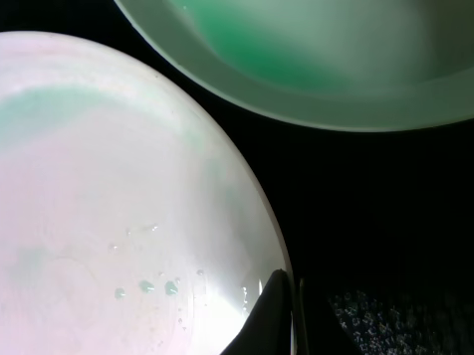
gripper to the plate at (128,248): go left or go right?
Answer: left
